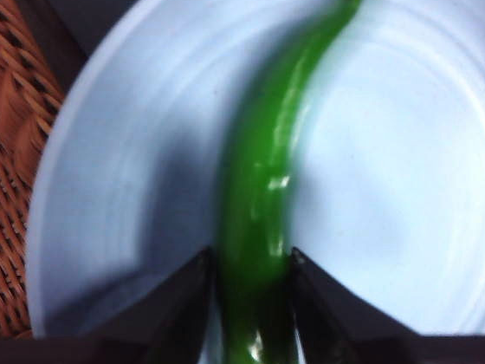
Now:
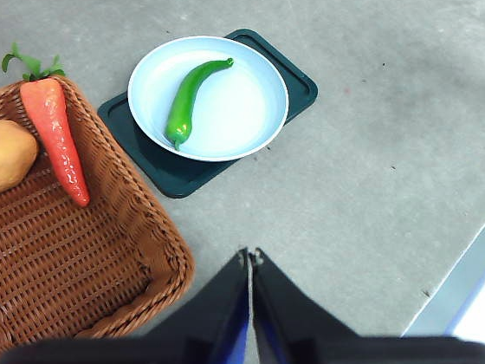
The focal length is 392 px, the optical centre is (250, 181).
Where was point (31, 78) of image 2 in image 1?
out of view
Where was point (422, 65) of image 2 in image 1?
out of view
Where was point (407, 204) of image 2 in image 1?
out of view
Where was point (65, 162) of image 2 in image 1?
out of view
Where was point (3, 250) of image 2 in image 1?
out of view
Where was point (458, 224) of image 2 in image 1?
out of view
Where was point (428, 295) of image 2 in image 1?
out of view
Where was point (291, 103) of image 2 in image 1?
out of view
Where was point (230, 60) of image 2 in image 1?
out of view
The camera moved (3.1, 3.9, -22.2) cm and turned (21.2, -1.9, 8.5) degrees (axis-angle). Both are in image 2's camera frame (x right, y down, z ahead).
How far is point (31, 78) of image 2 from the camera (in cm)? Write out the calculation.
Same point in image 1: out of view, so can't triangulate
Estimated depth ~ 42.0 cm
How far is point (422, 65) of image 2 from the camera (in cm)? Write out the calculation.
Same point in image 1: out of view, so can't triangulate
Estimated depth ~ 60.1 cm
